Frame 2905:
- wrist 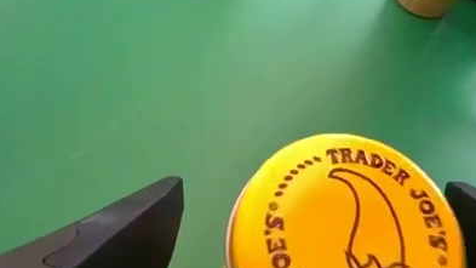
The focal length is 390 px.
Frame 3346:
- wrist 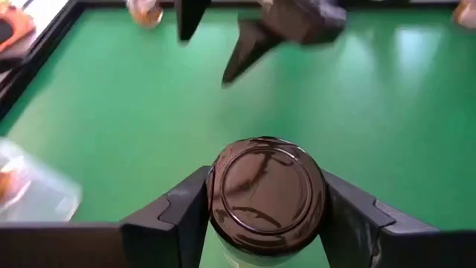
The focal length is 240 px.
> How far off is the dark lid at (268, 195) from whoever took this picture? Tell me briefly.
Close to 8.0 cm.
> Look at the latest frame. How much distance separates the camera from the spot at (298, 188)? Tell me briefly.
8.1 cm.
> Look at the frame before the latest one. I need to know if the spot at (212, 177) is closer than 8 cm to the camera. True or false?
false
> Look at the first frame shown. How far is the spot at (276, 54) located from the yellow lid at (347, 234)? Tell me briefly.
The distance is about 17.7 cm.
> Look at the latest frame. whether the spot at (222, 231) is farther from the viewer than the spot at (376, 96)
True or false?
false
